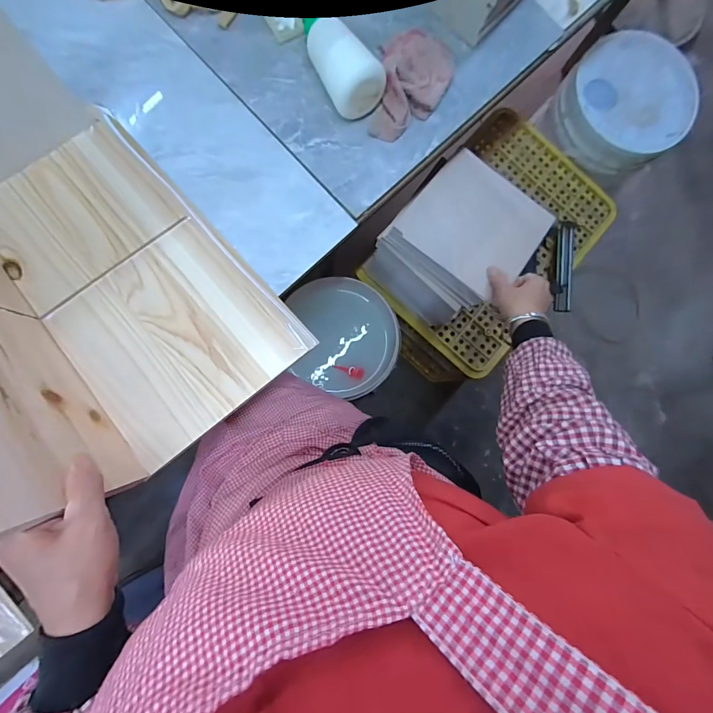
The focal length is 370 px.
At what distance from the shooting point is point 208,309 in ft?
1.323

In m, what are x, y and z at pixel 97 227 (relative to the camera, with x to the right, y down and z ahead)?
(-0.282, -0.140, 0.399)

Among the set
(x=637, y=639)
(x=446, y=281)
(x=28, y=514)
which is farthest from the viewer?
(x=446, y=281)

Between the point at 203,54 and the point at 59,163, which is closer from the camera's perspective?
the point at 59,163

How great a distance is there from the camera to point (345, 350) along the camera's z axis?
2.711 feet

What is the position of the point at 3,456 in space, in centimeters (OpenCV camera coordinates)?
(-23.8, 6.7, 24.7)

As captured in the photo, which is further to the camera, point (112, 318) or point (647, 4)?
point (647, 4)

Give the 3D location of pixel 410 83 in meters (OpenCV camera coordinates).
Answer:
(0.064, -0.326, 0.438)

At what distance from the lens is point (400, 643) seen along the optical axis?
154 millimetres

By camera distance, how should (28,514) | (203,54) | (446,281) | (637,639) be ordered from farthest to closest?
(446,281) > (203,54) > (28,514) > (637,639)

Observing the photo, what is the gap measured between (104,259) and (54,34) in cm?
29.2

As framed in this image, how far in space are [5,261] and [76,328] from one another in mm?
104

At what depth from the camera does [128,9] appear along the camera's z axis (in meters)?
0.445

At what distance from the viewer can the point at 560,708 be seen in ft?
0.397

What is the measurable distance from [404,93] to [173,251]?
329mm

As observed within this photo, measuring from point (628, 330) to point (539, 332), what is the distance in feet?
3.554

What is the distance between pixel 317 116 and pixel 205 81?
0.461 feet

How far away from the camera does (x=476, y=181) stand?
60.9 cm

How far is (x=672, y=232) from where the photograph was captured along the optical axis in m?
1.259

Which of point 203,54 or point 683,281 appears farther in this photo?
point 683,281

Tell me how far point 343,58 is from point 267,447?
474mm

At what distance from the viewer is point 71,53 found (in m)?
0.433

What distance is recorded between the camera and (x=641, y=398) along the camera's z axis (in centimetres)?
121.5
